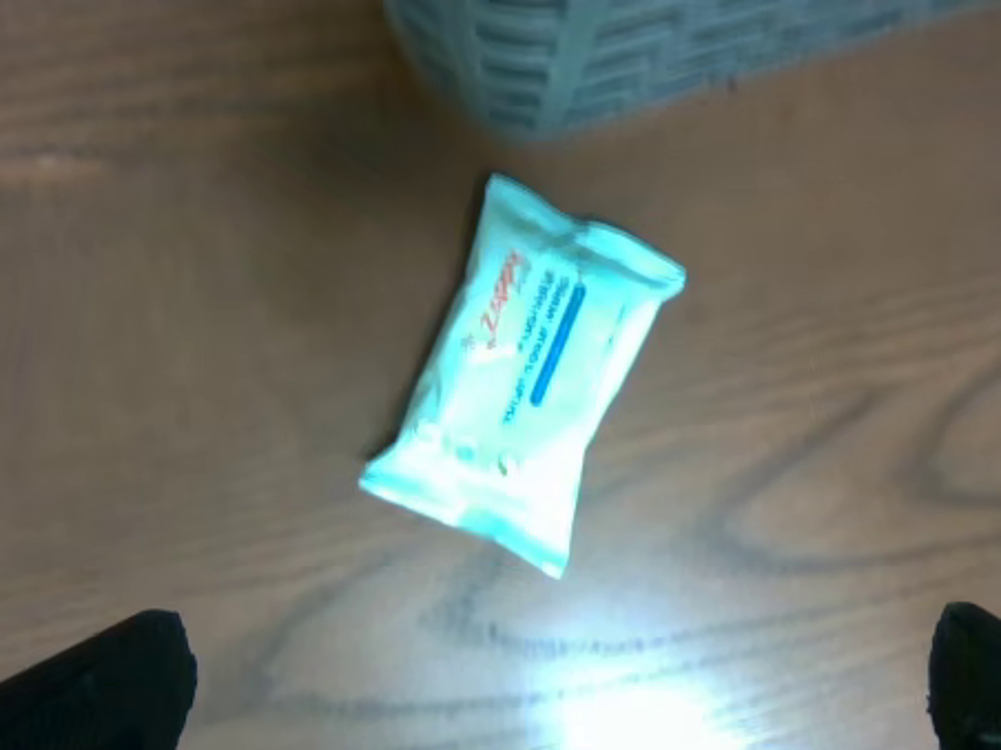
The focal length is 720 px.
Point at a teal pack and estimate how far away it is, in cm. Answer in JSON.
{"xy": [565, 288], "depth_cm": 27.7}
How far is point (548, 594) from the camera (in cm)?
29.8
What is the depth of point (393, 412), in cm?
29.4
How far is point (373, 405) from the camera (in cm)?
29.3
